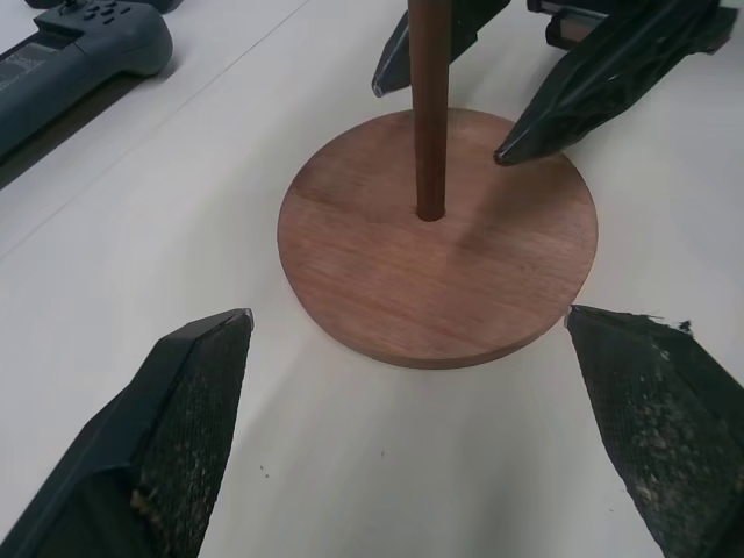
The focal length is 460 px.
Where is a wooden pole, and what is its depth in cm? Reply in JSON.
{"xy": [430, 16], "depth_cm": 12.1}
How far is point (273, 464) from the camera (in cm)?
16.2
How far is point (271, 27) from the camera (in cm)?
31.8
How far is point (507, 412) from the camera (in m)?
0.162
